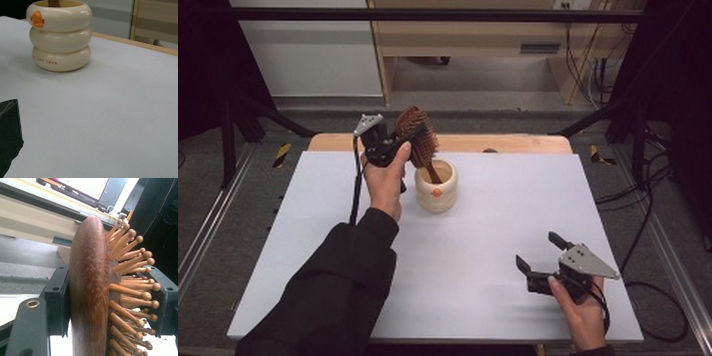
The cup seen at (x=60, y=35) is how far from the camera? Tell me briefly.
Roughly 30.0 cm from the viewpoint.
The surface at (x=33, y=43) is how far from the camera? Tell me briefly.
Roughly 32.3 cm from the viewpoint.
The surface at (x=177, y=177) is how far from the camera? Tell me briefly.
Roughly 16.8 cm from the viewpoint.
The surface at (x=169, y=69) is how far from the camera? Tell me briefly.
Roughly 35.0 cm from the viewpoint.
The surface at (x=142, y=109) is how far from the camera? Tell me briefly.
Roughly 24.9 cm from the viewpoint.
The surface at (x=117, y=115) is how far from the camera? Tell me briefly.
Roughly 24.1 cm from the viewpoint.
